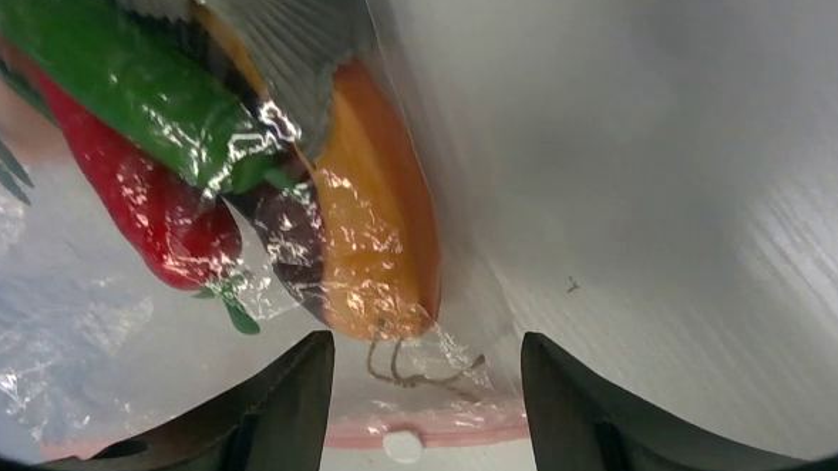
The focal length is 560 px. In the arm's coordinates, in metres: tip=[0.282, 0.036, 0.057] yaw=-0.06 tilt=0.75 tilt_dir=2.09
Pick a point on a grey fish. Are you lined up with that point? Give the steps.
Grey fish: pixel (299, 16)
Going straight down, the gripper lands at: (487, 296)
Error right in the picture ≈ -0.043 m
Error up in the picture ≈ 0.086 m
Picture right, in the arm's axes = (cos(yaw), sin(yaw)) = (cos(-0.06), sin(-0.06)) = (0.998, -0.060)
Picture up, in the arm's axes = (-sin(yaw), cos(yaw)) = (0.060, 0.998)
Move = error right × picture right + error up × picture up = -0.043 × (0.998, -0.060) + 0.086 × (0.060, 0.998) = (-0.038, 0.088) m
New position = tip + move = (0.282, 0.036) + (-0.038, 0.088) = (0.244, 0.124) m
Length of the move = √((-0.038)² + 0.088²) = 0.096 m
Lined up (within 0.02 m)? 0.096 ≥ 0.02, so no
